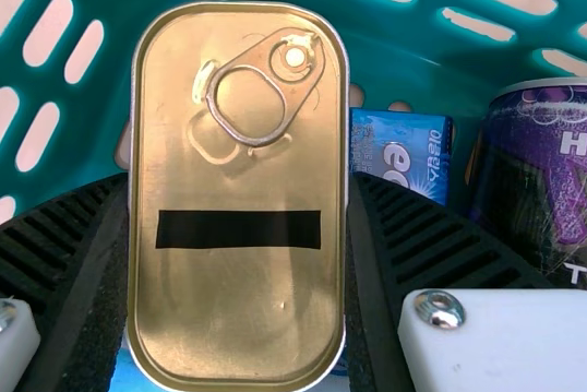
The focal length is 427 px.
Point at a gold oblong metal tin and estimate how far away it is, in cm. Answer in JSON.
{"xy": [238, 313], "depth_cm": 11.1}
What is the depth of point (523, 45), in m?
0.132
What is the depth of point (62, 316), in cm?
7.4
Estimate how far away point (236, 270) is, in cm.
11.2
